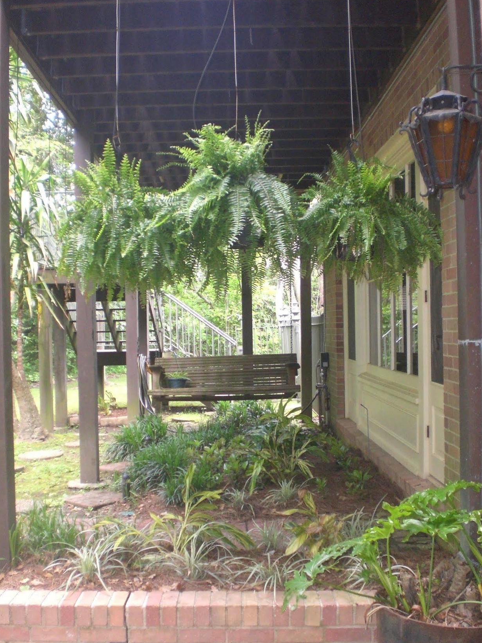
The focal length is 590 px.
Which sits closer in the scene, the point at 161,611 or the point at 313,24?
the point at 161,611

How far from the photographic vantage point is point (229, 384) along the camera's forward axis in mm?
7018

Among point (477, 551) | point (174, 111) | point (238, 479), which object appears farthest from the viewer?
point (174, 111)

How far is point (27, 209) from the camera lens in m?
5.68

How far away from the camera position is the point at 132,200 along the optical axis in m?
2.48

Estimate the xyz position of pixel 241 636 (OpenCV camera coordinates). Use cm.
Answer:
(0, 133, 253)

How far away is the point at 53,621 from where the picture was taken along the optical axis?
8.40 feet

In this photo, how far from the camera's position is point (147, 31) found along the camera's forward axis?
12.4 ft

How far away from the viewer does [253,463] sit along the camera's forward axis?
442cm

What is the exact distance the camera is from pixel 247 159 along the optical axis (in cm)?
244

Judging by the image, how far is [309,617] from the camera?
2.52 m

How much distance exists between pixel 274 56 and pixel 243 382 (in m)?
3.86

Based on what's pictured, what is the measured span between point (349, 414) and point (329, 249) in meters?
3.99

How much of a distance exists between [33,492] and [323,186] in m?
3.75

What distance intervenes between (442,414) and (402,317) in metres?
0.97

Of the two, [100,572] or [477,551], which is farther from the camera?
[100,572]

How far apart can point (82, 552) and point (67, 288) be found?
440cm

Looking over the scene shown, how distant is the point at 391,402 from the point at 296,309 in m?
8.46

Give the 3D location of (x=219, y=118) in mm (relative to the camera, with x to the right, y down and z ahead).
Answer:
(-196, -1867, 5457)

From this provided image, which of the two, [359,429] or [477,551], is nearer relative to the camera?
[477,551]

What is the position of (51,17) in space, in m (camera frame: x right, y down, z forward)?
(-1.14, -1.83, 3.54)

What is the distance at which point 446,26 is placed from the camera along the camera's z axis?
315 centimetres

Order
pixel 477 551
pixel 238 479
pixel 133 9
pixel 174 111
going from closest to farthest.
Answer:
pixel 477 551 < pixel 133 9 < pixel 238 479 < pixel 174 111
